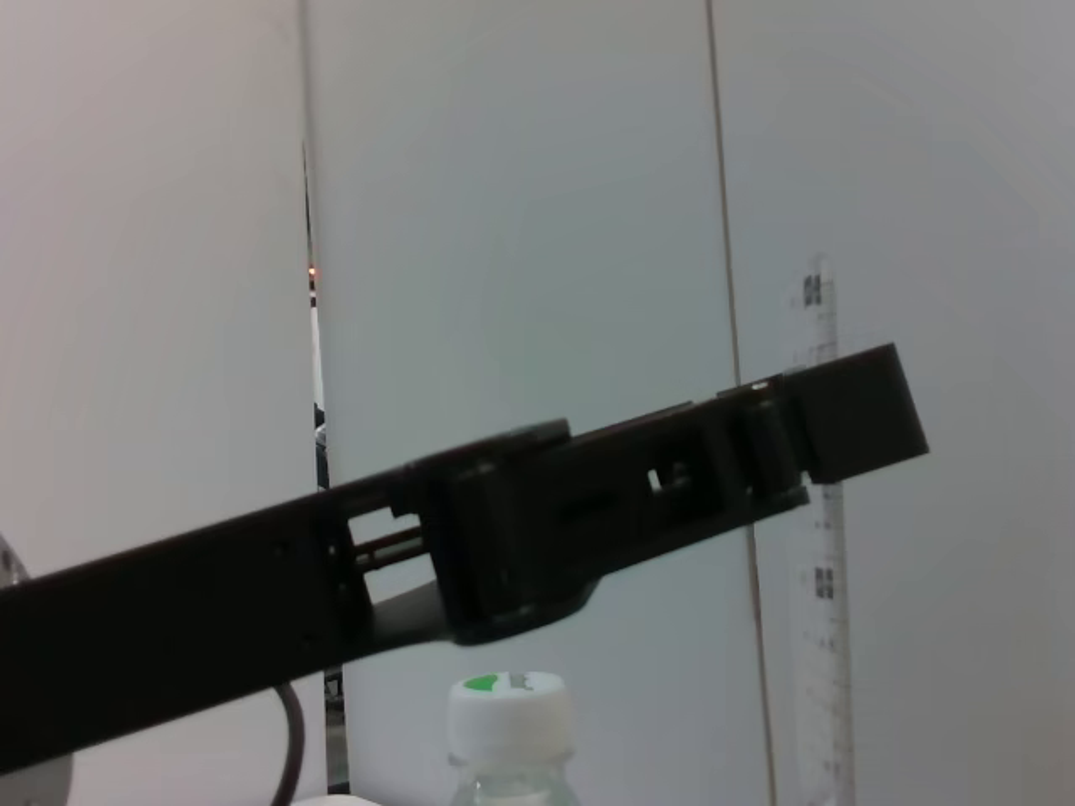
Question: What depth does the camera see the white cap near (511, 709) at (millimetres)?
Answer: 253mm or so.

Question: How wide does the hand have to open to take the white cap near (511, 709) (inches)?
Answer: 1.2in wide.

